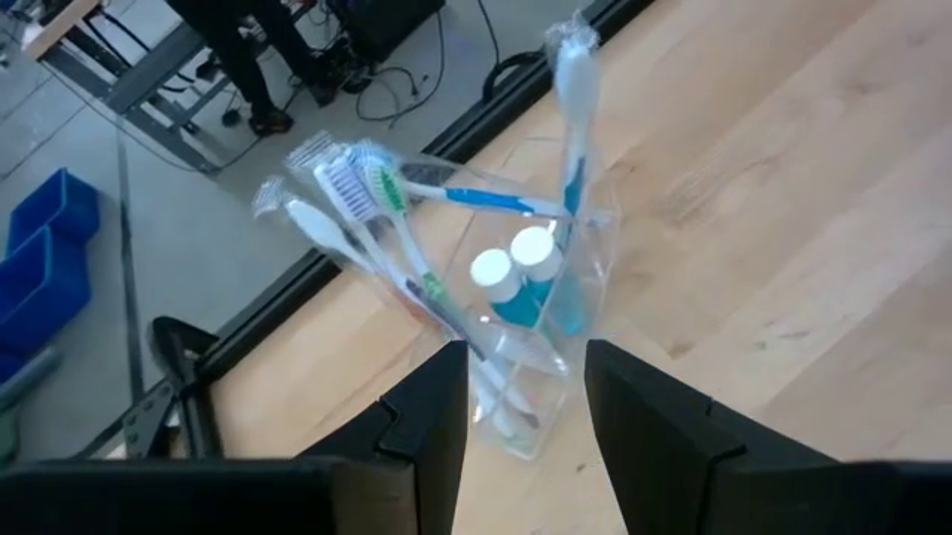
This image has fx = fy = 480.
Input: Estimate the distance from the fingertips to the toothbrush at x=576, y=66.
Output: 12.0 cm, roughly.
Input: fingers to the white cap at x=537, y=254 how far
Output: 13.3 cm from the fingertips.
